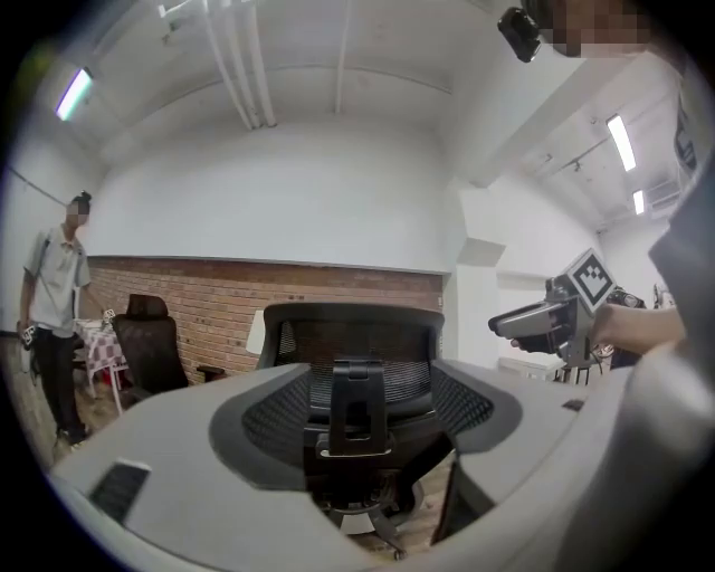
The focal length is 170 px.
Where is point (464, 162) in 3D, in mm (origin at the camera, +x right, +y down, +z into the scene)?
(768, -928, 1014)

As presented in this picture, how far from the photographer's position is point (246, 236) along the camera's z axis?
92.1 centimetres

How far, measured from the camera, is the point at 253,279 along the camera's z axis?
1008 millimetres

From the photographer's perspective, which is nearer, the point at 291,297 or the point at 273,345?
the point at 273,345

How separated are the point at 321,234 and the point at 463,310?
102.5cm

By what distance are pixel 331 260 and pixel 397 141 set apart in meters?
1.226

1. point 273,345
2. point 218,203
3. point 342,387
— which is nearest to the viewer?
point 342,387

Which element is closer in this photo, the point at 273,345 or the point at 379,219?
the point at 273,345

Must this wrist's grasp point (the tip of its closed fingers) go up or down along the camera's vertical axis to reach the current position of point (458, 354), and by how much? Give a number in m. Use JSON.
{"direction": "down", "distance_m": 0.405}

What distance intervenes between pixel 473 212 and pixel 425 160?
0.673 m

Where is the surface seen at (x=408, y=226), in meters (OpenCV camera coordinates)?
(0.302, -0.390, 1.095)

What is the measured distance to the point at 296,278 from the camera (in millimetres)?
1056

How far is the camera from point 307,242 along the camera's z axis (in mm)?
977

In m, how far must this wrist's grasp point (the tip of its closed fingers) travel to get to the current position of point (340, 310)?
0.087

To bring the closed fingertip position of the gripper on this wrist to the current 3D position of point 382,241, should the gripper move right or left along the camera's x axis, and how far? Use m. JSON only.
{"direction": "right", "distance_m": 0.111}

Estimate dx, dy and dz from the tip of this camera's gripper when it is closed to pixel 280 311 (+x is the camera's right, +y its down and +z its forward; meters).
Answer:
(-0.112, -0.019, 0.086)

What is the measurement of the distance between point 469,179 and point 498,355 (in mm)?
1319

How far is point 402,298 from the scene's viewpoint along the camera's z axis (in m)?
1.145

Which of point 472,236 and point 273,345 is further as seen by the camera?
point 472,236

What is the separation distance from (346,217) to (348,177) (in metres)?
0.332

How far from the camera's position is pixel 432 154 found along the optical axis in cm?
124.0

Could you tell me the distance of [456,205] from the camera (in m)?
1.010

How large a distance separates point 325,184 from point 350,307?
1135 mm

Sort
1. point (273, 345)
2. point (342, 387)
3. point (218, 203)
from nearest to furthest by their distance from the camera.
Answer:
point (342, 387) < point (273, 345) < point (218, 203)

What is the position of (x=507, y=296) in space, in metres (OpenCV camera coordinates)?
(1.213, 0.113, 1.167)

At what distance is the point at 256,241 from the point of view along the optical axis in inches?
36.53

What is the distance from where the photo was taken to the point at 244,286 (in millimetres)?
990
